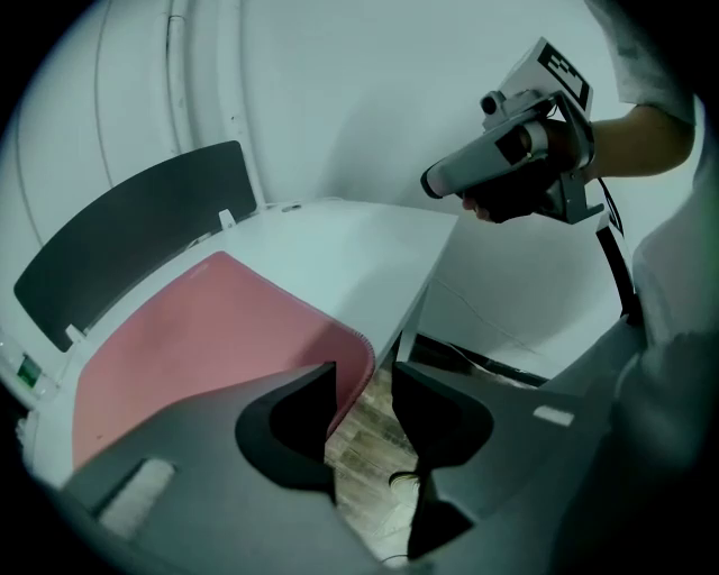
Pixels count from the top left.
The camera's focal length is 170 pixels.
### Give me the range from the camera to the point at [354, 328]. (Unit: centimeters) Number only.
14.9

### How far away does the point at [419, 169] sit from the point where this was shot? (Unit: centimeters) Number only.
40.8

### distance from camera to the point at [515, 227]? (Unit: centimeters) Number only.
35.7

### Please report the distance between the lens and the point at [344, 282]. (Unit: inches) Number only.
7.9

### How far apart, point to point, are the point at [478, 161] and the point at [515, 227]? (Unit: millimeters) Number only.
438

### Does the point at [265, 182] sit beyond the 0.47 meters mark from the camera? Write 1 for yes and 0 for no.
1

